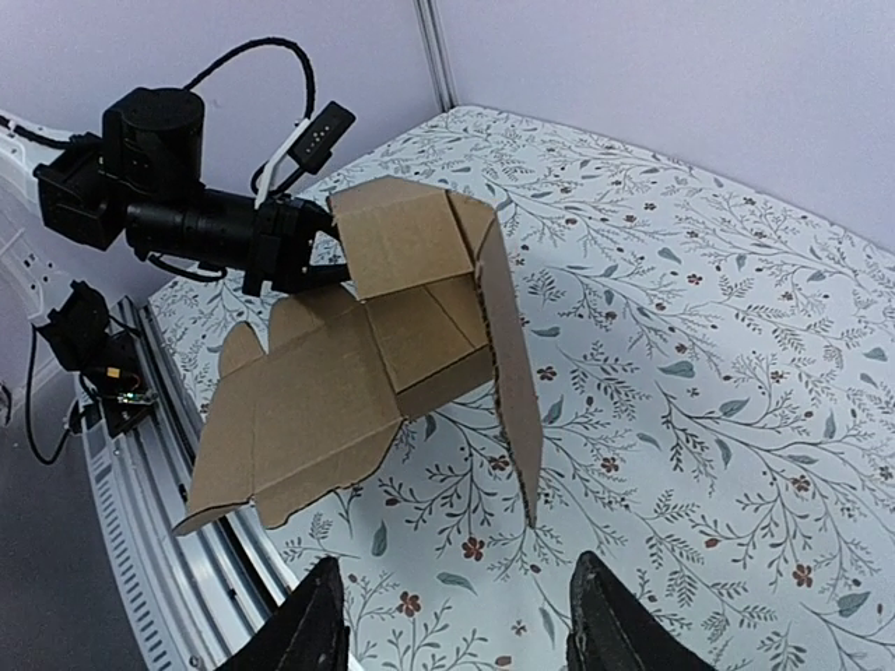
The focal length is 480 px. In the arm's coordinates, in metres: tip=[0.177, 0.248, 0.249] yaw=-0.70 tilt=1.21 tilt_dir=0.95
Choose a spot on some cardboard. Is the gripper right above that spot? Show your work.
Cardboard: at (309, 411)
Spot straight below the gripper: (534, 657)
Gap right in the image ≈ -0.102 m
Gap up in the image ≈ 0.123 m
Image right, in the arm's axes = (cos(yaw), sin(yaw)) = (cos(-0.70), sin(-0.70)) = (0.765, -0.644)
Image up, in the arm's axes = (-sin(yaw), cos(yaw)) = (0.644, 0.765)
Move = gap right × image right + gap up × image up = -0.102 × (0.765, -0.644) + 0.123 × (0.644, 0.765) = (0.001, 0.160) m
Target = tip + move = (0.177, 0.248) + (0.001, 0.160) = (0.178, 0.408) m
Length of the move = √(0.001² + 0.160²) = 0.160 m
Lined up (within 0.02 m)? 0.160 ≥ 0.02, so no
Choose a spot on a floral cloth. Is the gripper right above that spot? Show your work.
Floral cloth: at (709, 327)
Spot straight below the gripper: (534, 657)
Gap right in the image ≈ 0.205 m
Gap up in the image ≈ 0.261 m
Image right, in the arm's axes = (cos(yaw), sin(yaw)) = (cos(-0.70), sin(-0.70)) = (0.765, -0.644)
Image up, in the arm's axes = (-sin(yaw), cos(yaw)) = (0.644, 0.765)
Move = gap right × image right + gap up × image up = 0.205 × (0.765, -0.644) + 0.261 × (0.644, 0.765) = (0.325, 0.068) m
Target = tip + move = (0.177, 0.248) + (0.325, 0.068) = (0.502, 0.316) m
Length of the move = √(0.325² + 0.068²) = 0.332 m
Lined up (within 0.02 m)? 0.332 ≥ 0.02, so no
